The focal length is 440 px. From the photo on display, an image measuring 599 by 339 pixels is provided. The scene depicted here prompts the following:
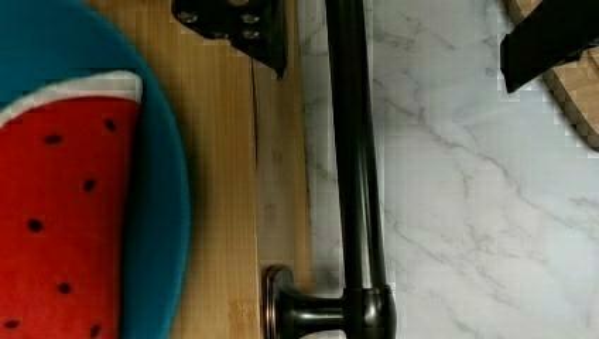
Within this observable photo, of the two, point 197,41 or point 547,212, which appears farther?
point 547,212

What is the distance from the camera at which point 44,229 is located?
15.5cm

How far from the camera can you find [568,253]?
28.7 cm

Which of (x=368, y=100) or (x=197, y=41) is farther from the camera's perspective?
(x=368, y=100)

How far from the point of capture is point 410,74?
1.057 ft

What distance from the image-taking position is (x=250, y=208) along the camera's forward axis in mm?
197

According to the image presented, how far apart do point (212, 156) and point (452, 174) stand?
0.592ft

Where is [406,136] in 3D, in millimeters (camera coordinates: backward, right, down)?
(-318, 73, -21)

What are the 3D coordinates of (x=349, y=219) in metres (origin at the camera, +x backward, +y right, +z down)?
(-0.229, 0.023, 0.029)

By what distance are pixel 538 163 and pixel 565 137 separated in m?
0.02

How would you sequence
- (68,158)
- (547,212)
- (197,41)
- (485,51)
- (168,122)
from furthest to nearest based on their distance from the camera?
(485,51)
(547,212)
(197,41)
(168,122)
(68,158)

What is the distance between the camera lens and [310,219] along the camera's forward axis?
32.3 centimetres

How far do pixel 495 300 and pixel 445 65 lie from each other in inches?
6.55

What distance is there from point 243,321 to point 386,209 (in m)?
0.15

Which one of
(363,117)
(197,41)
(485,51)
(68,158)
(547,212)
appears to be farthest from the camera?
(485,51)

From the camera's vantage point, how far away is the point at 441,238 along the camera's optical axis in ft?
1.00

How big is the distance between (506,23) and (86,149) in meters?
0.28

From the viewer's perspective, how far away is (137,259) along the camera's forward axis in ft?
0.63

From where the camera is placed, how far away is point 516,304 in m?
0.29

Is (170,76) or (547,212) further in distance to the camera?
(547,212)

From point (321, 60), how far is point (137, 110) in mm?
178

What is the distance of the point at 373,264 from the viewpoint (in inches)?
8.88

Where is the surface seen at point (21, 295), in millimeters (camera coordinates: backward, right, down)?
(-150, -98, 45)
